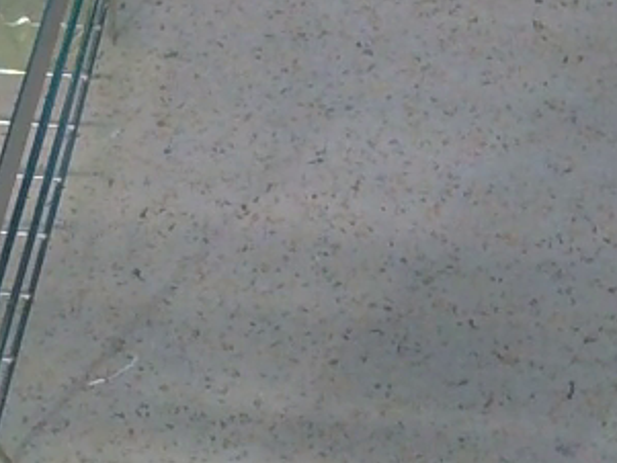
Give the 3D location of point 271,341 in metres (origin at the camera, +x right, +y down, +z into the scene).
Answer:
(-0.016, 0.048, 0.347)

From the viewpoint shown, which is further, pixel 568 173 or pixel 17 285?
pixel 568 173

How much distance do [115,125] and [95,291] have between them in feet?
0.31

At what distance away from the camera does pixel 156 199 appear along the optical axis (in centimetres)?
38.4

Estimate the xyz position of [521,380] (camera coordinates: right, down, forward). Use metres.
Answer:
(0.086, 0.061, 0.338)

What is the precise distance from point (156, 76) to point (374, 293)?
0.541ft

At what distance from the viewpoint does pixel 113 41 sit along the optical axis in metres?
0.43

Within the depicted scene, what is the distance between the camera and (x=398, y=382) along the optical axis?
1.108 feet

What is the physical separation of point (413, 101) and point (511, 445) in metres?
0.17

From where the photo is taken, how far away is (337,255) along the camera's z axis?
36.8 cm

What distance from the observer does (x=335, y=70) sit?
421mm

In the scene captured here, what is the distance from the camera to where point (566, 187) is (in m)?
0.38

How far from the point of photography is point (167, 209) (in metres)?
0.38

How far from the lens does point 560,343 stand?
1.137 feet

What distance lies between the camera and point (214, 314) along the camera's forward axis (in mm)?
354

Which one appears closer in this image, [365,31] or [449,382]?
[449,382]

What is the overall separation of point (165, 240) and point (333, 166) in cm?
8.7

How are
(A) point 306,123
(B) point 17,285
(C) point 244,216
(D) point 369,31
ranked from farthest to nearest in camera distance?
(D) point 369,31
(A) point 306,123
(C) point 244,216
(B) point 17,285

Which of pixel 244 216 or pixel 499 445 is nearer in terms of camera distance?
pixel 499 445

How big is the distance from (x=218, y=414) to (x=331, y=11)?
226mm

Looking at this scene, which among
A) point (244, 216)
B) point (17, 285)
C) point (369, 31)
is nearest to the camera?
point (17, 285)

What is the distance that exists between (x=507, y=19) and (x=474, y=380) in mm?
195

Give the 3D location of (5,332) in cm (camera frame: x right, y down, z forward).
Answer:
(-12.1, 4.0, 30.7)
